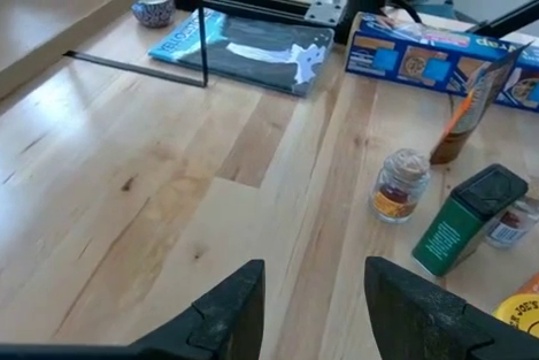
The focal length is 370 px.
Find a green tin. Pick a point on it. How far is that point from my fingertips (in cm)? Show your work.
Where the fingertips would meet: at (311, 274), depth ≈ 11.0 cm
Green tin: at (485, 194), depth ≈ 25.6 cm
Ahead = object depth - fingertip depth = 25.6 - 11.0 = 14.6 cm
Right of the fingertips ≈ 13.4 cm
Down from the fingertips ≈ -2.9 cm
Total distance = sqrt(ahead^2 + right^2 + down^2) = sqrt(14.6^2 + 13.4^2 + (-2.9)^2) = 20.0 cm
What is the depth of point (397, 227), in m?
0.336
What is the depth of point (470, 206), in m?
0.251
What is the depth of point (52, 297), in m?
0.268
